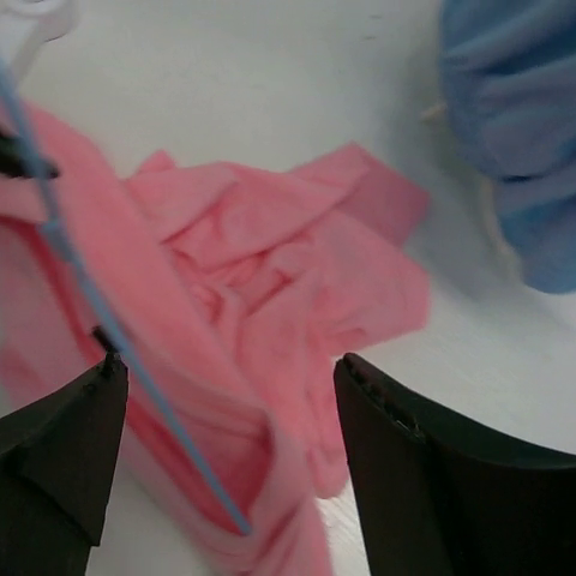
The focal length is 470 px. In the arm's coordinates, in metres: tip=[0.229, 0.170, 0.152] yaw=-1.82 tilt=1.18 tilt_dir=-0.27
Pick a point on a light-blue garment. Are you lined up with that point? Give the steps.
Light-blue garment: pixel (527, 65)
Going straight down, the gripper lands at: (221, 408)
Offset right in the image ~ 0.156 m
Offset up in the image ~ 0.160 m
Image right, in the arm's axes = (cos(yaw), sin(yaw)) = (cos(-1.82), sin(-1.82)) = (-0.247, -0.969)
Image up, in the arm's axes = (-sin(yaw), cos(yaw)) = (0.969, -0.247)
Move = offset right * image right + offset up * image up = 0.156 * (-0.247, -0.969) + 0.160 * (0.969, -0.247) = (0.117, -0.191) m
Goal = tip + move = (0.229, 0.170) + (0.117, -0.191) = (0.346, -0.021) m
Distance to move = sqrt(0.117**2 + (-0.191)**2) = 0.224 m
Lined up (within 0.02 m)? 0.224 >= 0.02, so no
